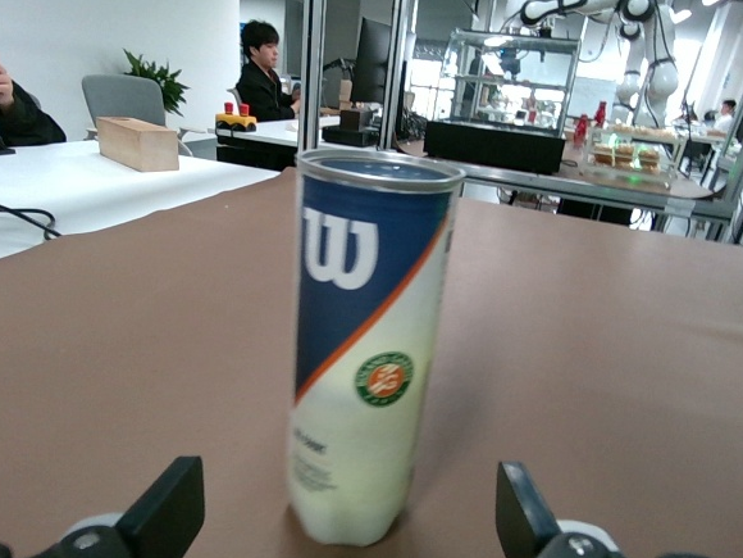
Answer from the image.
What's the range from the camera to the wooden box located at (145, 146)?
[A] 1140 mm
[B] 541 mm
[A]
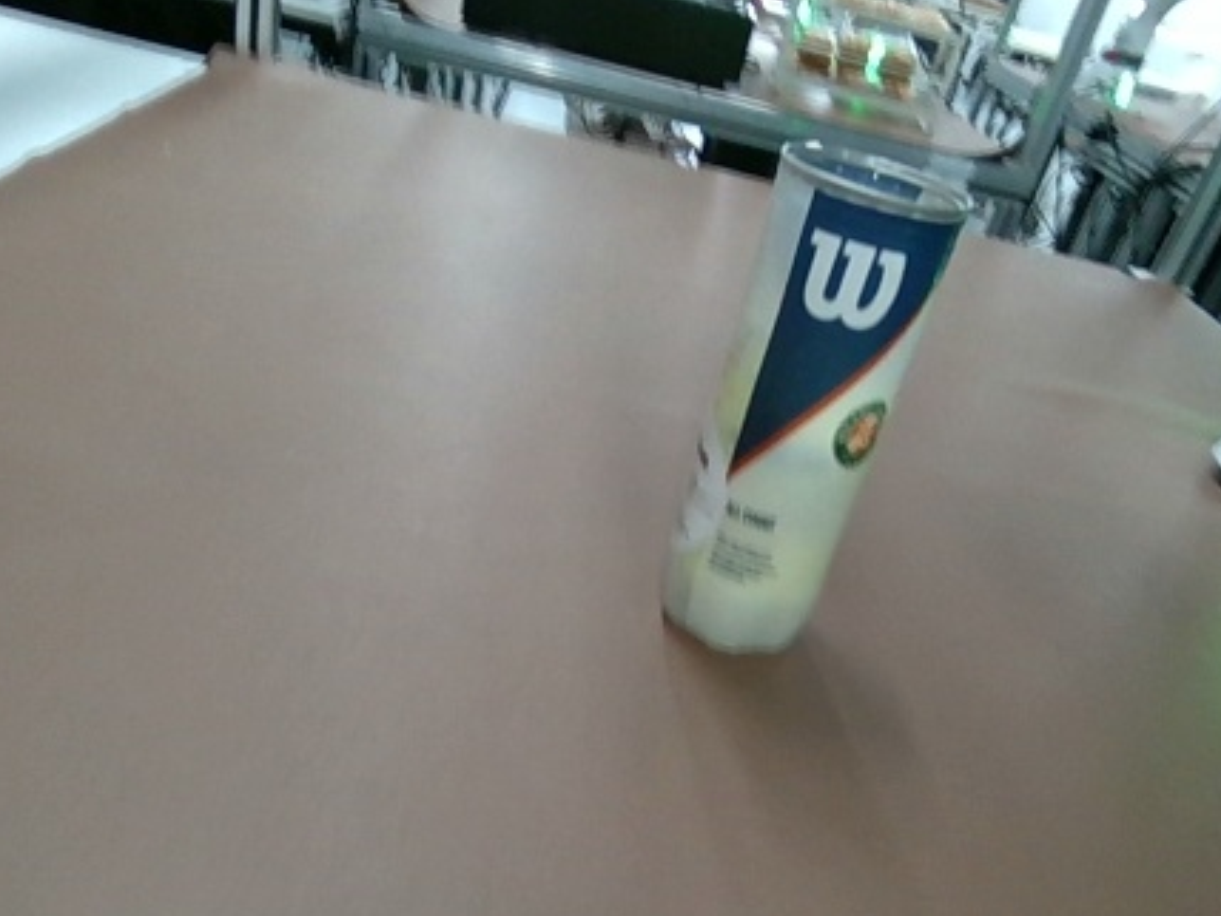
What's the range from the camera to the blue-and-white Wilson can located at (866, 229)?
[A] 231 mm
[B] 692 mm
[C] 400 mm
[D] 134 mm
[C]
